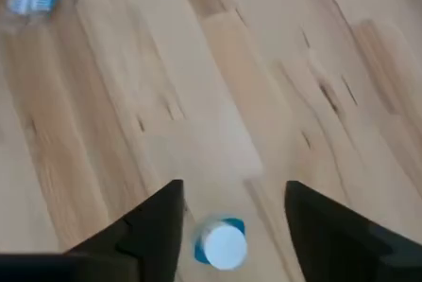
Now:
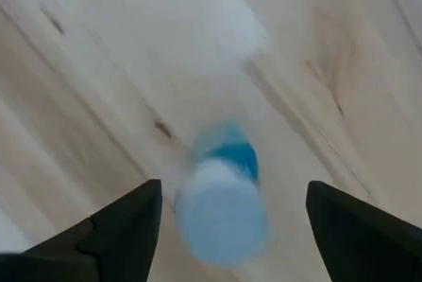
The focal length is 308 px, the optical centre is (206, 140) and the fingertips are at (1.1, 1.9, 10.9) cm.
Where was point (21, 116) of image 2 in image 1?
[97, 172]
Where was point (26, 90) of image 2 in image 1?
[107, 157]
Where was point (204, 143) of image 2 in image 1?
[209, 222]
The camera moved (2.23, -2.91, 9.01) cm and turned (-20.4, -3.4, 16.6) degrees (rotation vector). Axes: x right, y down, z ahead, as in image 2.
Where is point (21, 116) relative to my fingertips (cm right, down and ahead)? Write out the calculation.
Match in image 1: (97, 172)
Lens distortion: small
Corrected for the turn = (97, 172) rotated by (20.4, 3.4, -16.6) degrees = (114, 90)
Parallax in x = 114 - 21 = 93 px
Pixels from centre = 114 - 206 = -92 px
Depth = (focal length × move right - pixels from centre × move ahead) / parallax = (308 × 2.23 - (-92) × 9.01) / 93 = (686.84 - (-828.92)) / 93 = 1515.76 / 93 = 16.3 cm
Right of the camera = (x - centre x) × depth / focal length = (21 - 206) × 16.3 / 308 = -9.8 cm
Down from the camera = (y - centre y) × depth / focal length = (116 - 140) × 16.3 / 308 = -1.3 cm
From the fingertips = (right, down, depth) - fingertips = (-9.8, -1.3, 16.3) - (1.1, 1.9, 10.9) = (-10.9, -3.2, 5.4) cm
Between the fingers? no
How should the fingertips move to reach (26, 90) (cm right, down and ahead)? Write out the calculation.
Match in image 1: (107, 157)
Lens distortion: small
Corrected for the turn = (107, 157) rotated by (20.4, 3.4, -16.6) degrees = (117, 73)
Parallax in x = 117 - 26 = 91 px
Pixels from centre = 117 - 206 = -89 px
Depth = (focal length × move right - pixels from centre × move ahead) / parallax = (308 × 2.23 - (-89) × 9.01) / 91 = (686.84 - (-801.89)) / 91 = 1488.73 / 91 = 16.4 cm
Right of the camera = (x - centre x) × depth / focal length = (26 - 206) × 16.4 / 308 = -9.6 cm
Down from the camera = (y - centre y) × depth / focal length = (90 - 140) × 16.4 / 308 = -2.7 cm
From the fingertips = (right, down, depth) - fingertips = (-9.6, -2.7, 16.4) - (1.1, 1.9, 10.9) = (-10.7, -4.6, 5.5) cm
Between the fingers? no
